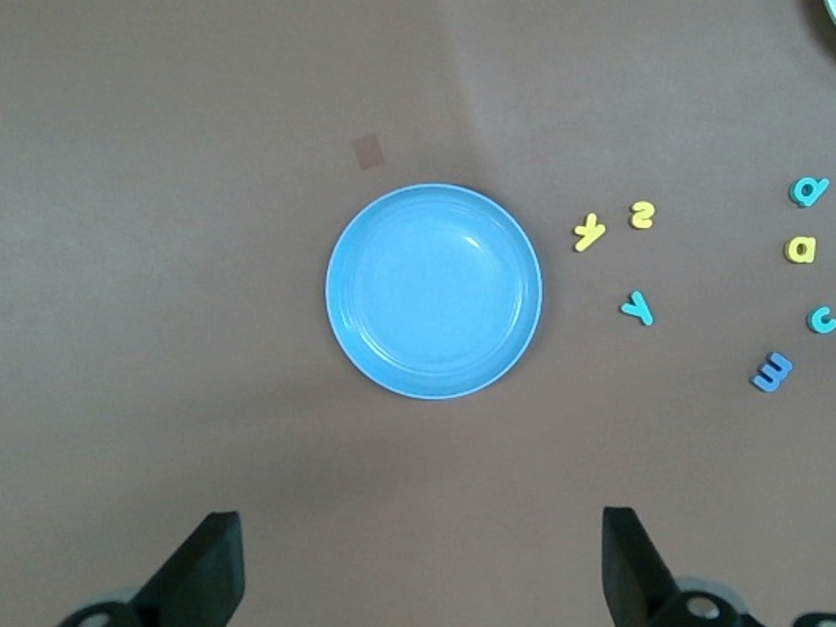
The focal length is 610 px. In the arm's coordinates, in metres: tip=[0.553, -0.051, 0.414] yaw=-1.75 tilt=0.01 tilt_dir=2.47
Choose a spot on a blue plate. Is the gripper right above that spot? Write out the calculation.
Blue plate: pixel (432, 277)
Where the gripper would land: (456, 313)
Error right in the picture: about -0.022 m
Error up in the picture: about 0.035 m
Picture right, in the arm's axes = (cos(yaw), sin(yaw)) = (cos(-1.75), sin(-1.75)) = (-0.178, -0.984)
Picture up, in the arm's axes = (-sin(yaw), cos(yaw)) = (0.984, -0.178)
Move = error right * picture right + error up * picture up = -0.022 * (-0.178, -0.984) + 0.035 * (0.984, -0.178) = (0.038, 0.015) m
Target = tip + move = (0.553, -0.051) + (0.038, 0.015) = (0.591, -0.036) m
Length of the move = sqrt(0.038^2 + 0.015^2) = 0.041 m
Lined up (within 0.02 m)? 0.041 >= 0.02, so no
